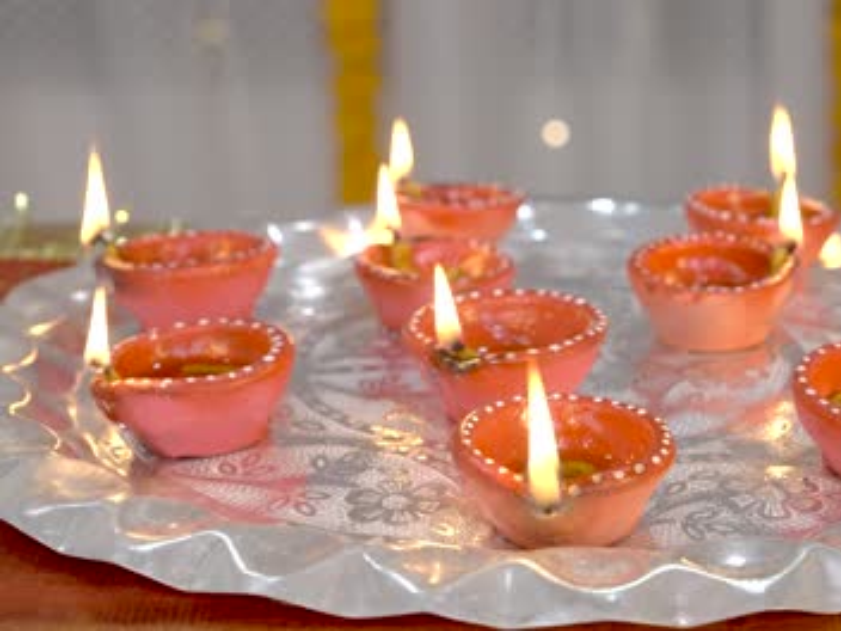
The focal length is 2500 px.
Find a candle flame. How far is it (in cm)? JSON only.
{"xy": [541, 445], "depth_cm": 71.7}
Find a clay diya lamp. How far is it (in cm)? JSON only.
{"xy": [562, 467], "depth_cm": 77.4}
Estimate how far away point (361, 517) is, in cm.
78.3
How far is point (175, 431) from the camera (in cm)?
81.4
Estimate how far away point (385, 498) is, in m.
0.796
